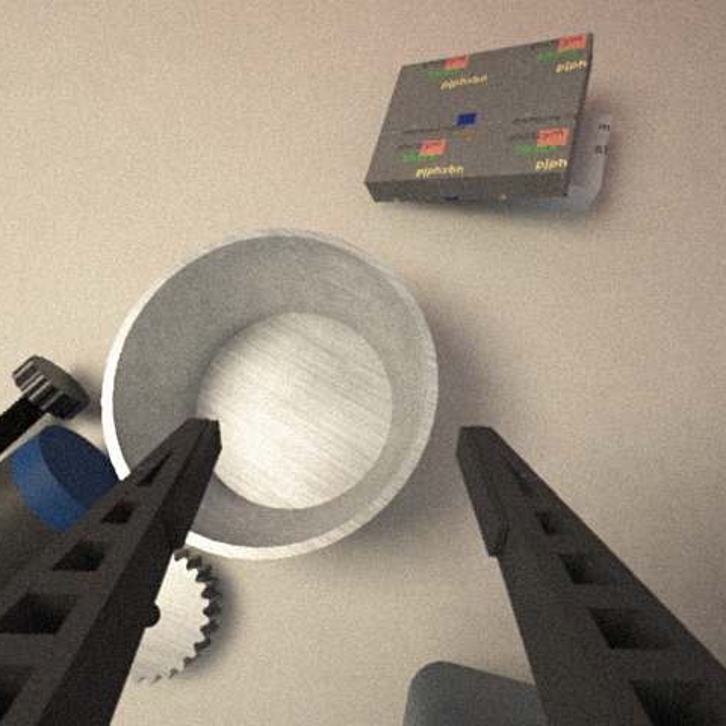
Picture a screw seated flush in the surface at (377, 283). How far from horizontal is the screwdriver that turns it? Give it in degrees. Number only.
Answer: 5
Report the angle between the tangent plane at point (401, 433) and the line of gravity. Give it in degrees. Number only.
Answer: 18
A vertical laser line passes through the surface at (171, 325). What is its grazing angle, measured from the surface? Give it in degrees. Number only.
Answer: 11
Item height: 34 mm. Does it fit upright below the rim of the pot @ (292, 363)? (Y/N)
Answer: Y.
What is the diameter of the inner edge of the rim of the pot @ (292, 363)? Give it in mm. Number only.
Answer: 137
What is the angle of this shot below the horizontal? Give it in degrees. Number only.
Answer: 73
